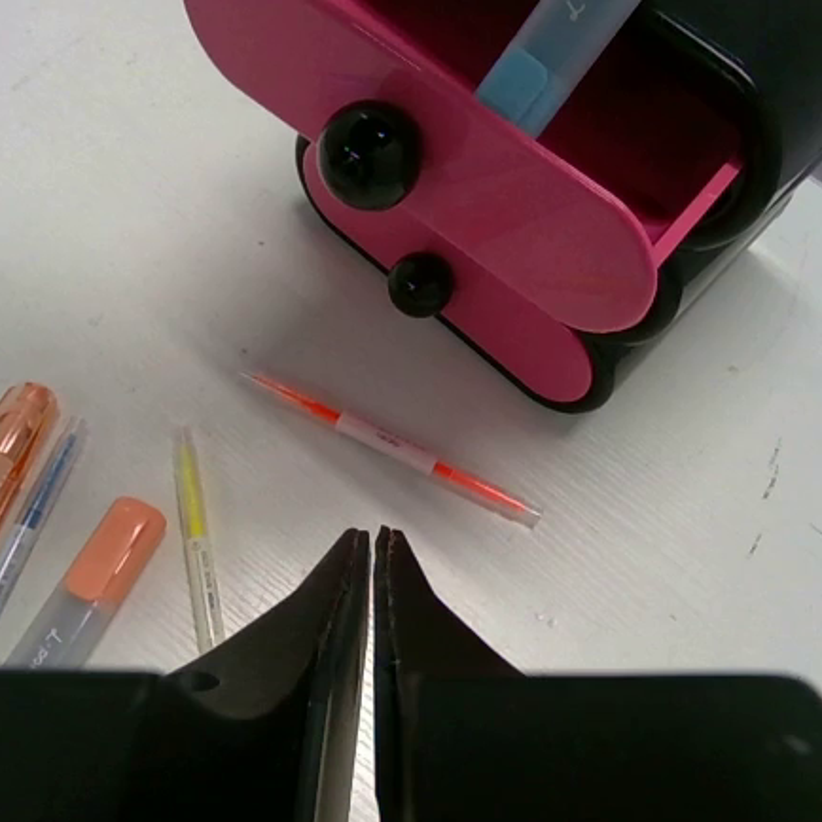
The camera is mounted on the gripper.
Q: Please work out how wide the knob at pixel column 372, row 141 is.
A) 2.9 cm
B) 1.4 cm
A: A
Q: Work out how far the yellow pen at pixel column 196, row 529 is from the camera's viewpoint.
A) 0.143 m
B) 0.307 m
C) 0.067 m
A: B
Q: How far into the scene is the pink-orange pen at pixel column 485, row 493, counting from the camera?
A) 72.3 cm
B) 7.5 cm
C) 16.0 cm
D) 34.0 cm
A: D
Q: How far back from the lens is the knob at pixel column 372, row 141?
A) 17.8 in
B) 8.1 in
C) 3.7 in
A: B
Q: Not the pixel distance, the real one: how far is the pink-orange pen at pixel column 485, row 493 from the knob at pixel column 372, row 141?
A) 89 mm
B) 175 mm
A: B
